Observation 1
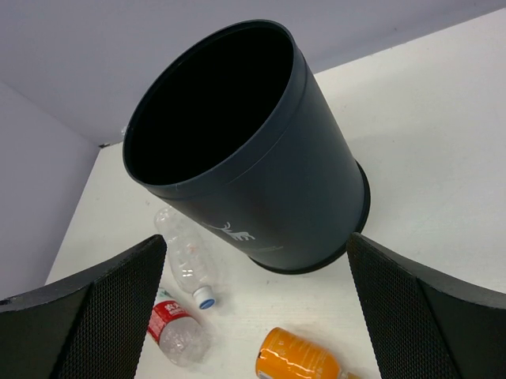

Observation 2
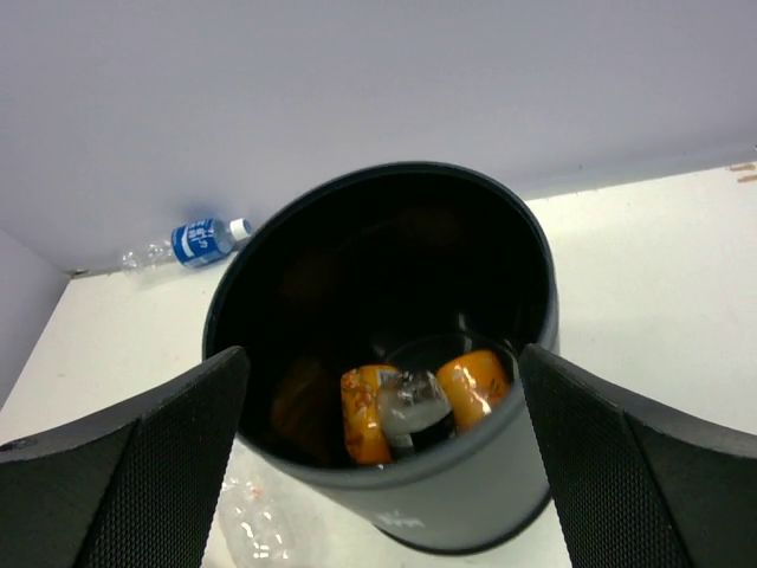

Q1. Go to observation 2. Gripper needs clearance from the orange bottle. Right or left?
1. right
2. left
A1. 2

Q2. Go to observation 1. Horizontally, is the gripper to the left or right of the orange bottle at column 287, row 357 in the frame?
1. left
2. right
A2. 1

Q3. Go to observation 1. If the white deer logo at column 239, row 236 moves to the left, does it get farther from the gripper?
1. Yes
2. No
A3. 1

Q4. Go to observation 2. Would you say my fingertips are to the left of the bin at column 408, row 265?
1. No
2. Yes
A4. 2

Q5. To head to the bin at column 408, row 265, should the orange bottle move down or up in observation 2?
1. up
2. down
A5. 1

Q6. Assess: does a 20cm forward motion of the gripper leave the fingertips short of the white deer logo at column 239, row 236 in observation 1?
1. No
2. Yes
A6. 1

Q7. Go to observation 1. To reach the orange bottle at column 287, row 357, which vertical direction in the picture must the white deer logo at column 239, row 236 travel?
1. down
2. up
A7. 1

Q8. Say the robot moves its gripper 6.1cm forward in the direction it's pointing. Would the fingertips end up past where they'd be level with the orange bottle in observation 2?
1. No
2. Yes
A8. 1

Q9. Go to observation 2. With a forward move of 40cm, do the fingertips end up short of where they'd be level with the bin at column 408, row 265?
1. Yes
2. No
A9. 2

